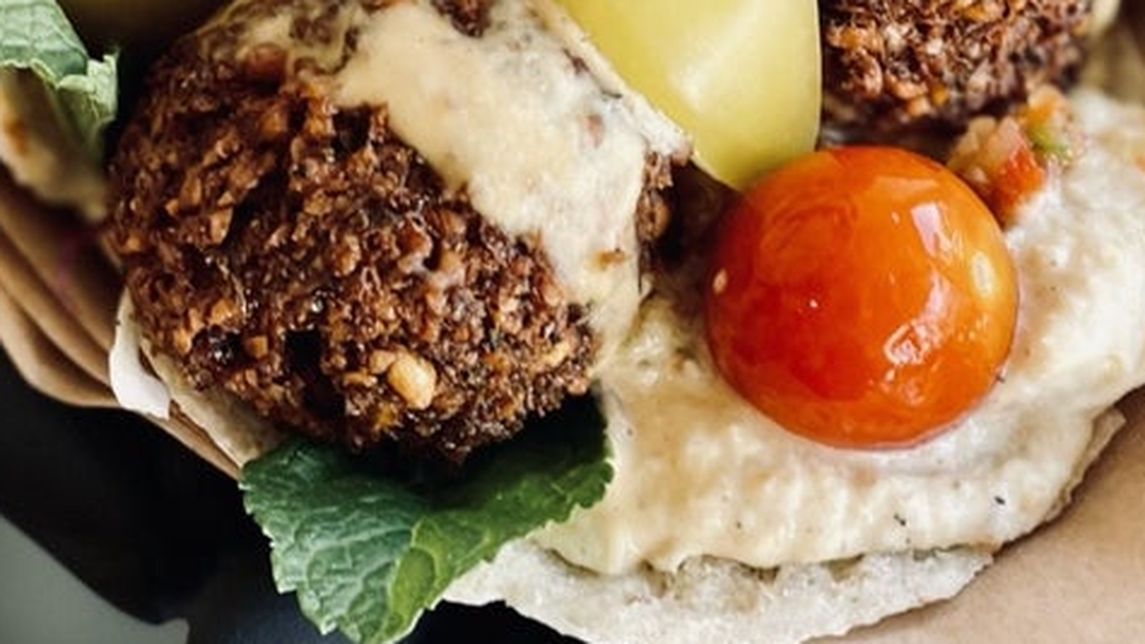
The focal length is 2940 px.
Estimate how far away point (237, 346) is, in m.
0.24
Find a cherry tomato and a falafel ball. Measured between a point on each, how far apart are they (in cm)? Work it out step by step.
Cherry tomato: at (861, 297), depth ≈ 23.5 cm
Falafel ball: at (391, 196), depth ≈ 23.2 cm
Gap across the image ≈ 3.8 cm
Depth gap = 23.5 − 23.2 = 0.3 cm
Distance = √(gap across the image² + depth gap²) = √(3.8² + 0.3²) = 3.8 cm
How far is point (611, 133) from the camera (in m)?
0.24
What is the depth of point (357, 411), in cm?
23.6
